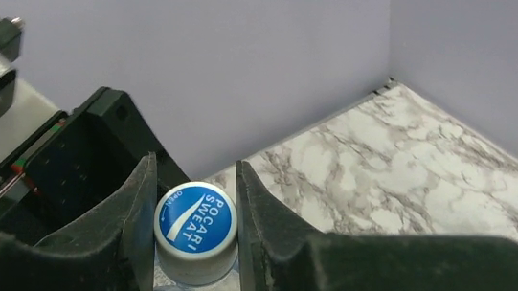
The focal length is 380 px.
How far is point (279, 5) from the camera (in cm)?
68.7
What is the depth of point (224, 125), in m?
0.801
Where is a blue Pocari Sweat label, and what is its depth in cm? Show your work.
Position in the image: (194, 219)
Opposite edges: (180, 250), (210, 190)
Size in pixels = √((210 - 180)² + (250 - 190)²) = 67 px
Actual size ≈ 2.1 cm
Depth = focal length × actual size / size in pixels = 380 × 2.1 / 67 = 11.9 cm
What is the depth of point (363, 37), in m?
0.811
